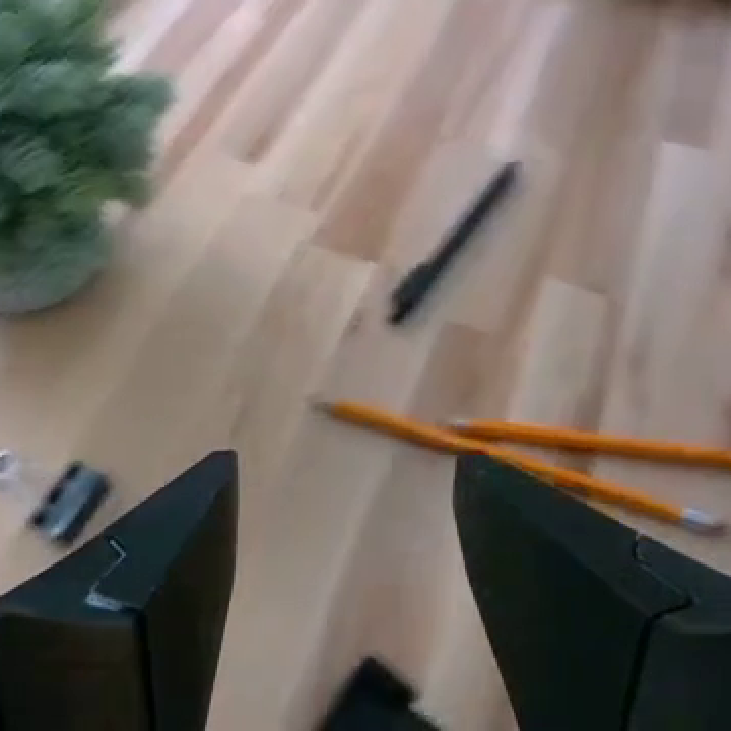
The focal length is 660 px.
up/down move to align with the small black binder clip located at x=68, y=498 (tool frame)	Down by 92 millimetres.
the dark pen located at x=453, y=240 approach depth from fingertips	278 millimetres.
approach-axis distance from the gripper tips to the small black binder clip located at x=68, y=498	149 millimetres.
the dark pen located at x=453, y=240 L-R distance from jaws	Right by 76 millimetres.
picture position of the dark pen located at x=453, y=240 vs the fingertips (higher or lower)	Higher.
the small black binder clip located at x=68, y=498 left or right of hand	Left.
